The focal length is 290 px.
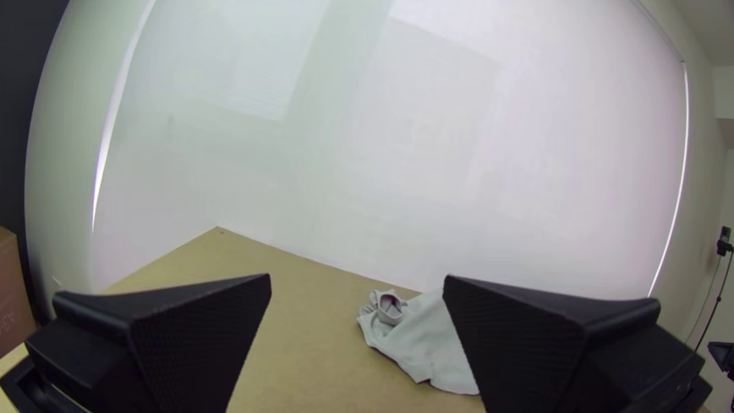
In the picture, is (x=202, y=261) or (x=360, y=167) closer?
(x=202, y=261)

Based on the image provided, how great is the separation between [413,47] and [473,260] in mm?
463

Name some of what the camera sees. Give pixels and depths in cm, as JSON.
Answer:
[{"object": "shirt", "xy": [424, 338], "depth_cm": 36.7}]

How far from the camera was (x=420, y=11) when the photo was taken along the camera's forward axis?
1.672 feet

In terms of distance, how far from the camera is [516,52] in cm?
53.4

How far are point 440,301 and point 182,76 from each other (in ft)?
2.227

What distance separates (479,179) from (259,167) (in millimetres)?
443

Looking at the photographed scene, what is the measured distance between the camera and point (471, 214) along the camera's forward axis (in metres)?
0.586

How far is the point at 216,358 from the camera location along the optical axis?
63 mm

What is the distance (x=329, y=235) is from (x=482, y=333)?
0.503m

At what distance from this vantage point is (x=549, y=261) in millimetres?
617

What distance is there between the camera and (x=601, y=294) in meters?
0.647

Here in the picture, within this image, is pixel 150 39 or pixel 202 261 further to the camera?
pixel 150 39

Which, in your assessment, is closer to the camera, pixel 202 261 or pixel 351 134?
pixel 202 261

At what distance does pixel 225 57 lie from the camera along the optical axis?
49.5 centimetres

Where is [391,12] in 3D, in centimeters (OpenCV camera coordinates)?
(5.3, -40.2, 50.7)

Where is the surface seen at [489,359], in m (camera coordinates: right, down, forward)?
(0.036, 0.045, 0.072)

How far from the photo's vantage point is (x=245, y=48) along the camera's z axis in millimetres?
496
